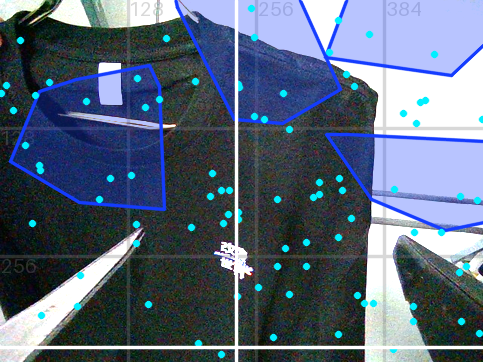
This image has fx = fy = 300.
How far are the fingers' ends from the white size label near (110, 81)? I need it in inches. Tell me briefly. 8.4 inches, roughly.
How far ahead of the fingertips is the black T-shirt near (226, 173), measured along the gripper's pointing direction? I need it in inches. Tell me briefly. 5.7 inches more.
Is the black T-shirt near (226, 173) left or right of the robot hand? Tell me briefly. Easy: left.
